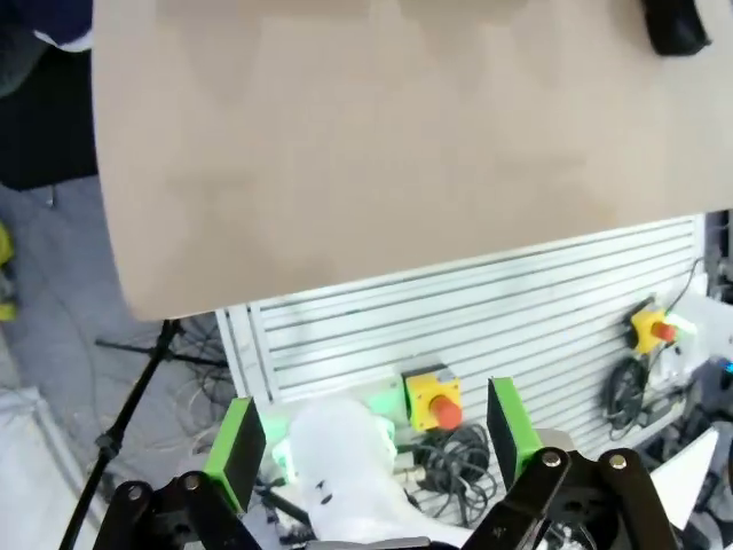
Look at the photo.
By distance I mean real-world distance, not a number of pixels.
Determine the distance from pixel column 179, row 461 to pixel column 521, row 88.
Around 159.3 cm.
Need the farther of pixel column 187, row 490 and pixel column 521, row 88 from the camera.
Pixel column 521, row 88 sits farther back.
How far from pixel column 209, row 172 is pixel column 380, row 201?
Approximately 17.3 cm.
